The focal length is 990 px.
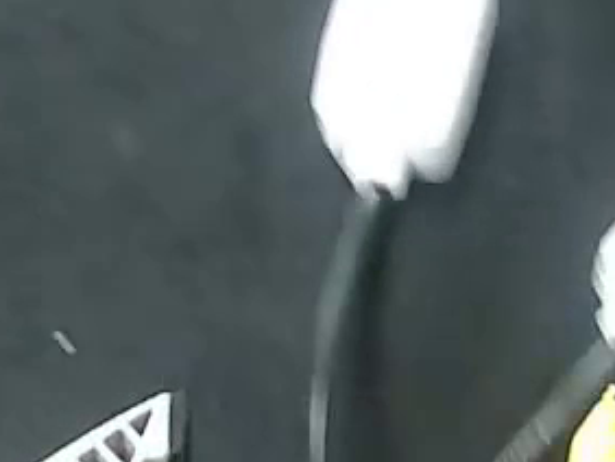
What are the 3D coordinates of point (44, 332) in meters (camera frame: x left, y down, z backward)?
(0.058, 0.022, -0.214)

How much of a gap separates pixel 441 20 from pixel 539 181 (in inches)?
1.56

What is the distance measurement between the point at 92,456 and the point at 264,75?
5.46 inches

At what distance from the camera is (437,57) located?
207 mm

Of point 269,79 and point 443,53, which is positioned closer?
point 443,53

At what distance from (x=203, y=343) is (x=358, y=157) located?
5.1 cm

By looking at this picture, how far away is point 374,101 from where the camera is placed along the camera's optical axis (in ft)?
0.677

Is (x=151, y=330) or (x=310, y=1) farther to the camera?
(x=310, y=1)

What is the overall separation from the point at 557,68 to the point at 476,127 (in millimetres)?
22

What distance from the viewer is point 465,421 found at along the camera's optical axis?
0.195 meters

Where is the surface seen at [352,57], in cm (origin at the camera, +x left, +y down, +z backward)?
(-0.9, -3.6, -21.1)

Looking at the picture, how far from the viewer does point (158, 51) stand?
240mm

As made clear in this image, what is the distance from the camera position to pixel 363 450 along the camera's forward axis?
0.641 feet

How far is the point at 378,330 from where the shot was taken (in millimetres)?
205

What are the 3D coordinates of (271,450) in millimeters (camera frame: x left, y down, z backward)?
(7, 44, -198)

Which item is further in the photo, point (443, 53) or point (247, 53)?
point (247, 53)

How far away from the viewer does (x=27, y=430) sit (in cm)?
20.5

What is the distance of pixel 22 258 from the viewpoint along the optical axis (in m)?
0.222

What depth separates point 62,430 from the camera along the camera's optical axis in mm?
204

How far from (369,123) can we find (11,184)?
0.087m

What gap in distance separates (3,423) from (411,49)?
117mm
